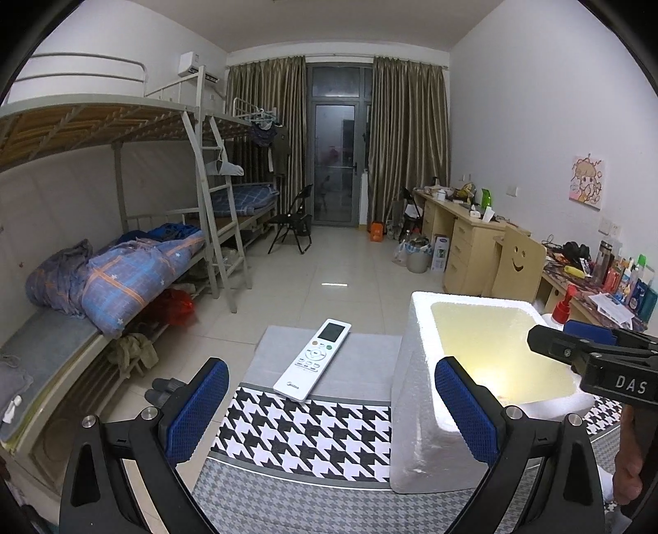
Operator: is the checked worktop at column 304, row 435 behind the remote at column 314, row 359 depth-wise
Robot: No.
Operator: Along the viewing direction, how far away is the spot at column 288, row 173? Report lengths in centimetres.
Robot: ~336.4 cm.
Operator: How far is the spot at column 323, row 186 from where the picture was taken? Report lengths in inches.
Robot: ~143.0 in.
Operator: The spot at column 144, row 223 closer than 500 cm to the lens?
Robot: Yes.
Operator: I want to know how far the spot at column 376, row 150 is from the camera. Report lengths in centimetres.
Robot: ~314.8 cm.
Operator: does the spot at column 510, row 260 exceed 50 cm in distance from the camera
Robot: Yes.
